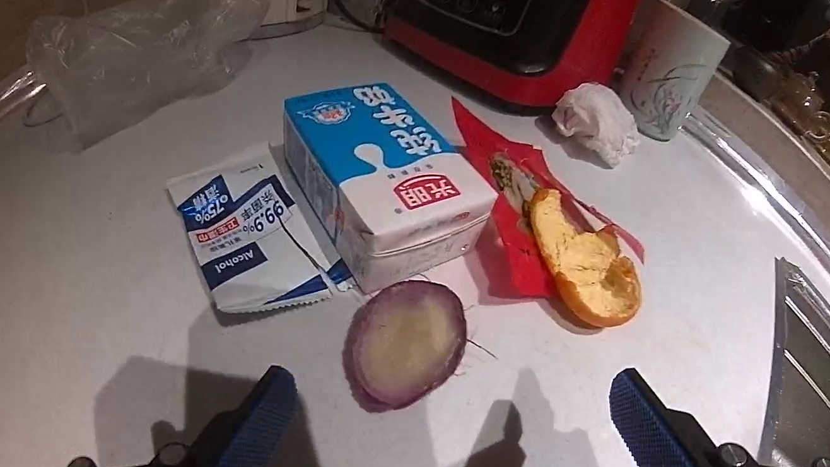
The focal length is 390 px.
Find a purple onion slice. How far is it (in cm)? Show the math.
Location: (404, 339)
Endpoints: (374, 297), (436, 388)
Span in the image = sqrt((436 - 374)^2 + (388 - 297)^2) = 110 px
True span: about 4.2 cm
Depth = focal length * true span / span in the image = 390 * 4.2 / 110 = 14.9 cm
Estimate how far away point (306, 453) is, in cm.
12.4
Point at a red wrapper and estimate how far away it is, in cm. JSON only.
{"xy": [510, 211], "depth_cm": 19.1}
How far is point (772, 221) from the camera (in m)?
0.343
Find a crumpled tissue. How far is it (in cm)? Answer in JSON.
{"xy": [596, 122], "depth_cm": 25.9}
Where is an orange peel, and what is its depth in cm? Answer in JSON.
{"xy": [587, 259], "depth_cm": 19.6}
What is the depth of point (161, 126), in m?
0.207
